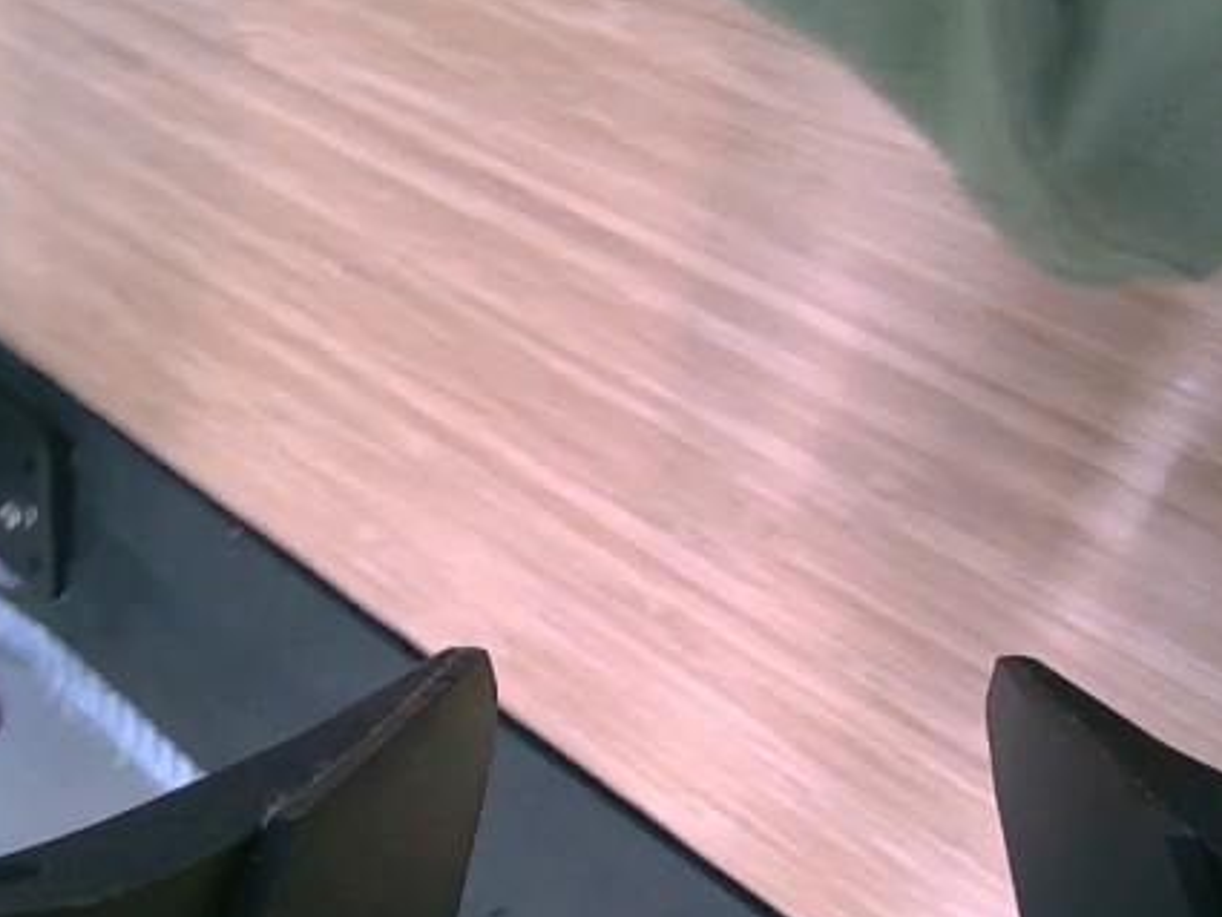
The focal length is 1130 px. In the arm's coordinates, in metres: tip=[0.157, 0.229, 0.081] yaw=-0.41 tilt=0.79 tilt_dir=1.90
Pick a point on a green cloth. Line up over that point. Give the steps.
Green cloth: at (1163, 47)
Going straight down, the gripper lands at: (956, 533)
Offset right in the image ≈ 0.043 m
Offset up in the image ≈ 0.076 m
Image right, in the arm's axes = (cos(yaw), sin(yaw)) = (cos(-0.41), sin(-0.41)) = (0.917, -0.399)
Image up, in the arm's axes = (-sin(yaw), cos(yaw)) = (0.399, 0.917)
Move = offset right · image right + offset up · image up = 0.043 · (0.917, -0.399) + 0.076 · (0.399, 0.917) = (0.070, 0.053) m
Target = tip + move = (0.157, 0.229) + (0.070, 0.053) = (0.227, 0.282) m
Length of the move = √(0.070² + 0.053²) = 0.088 m
Lined up before the move (within 0.02 m)? 0.088 ≥ 0.02, so no
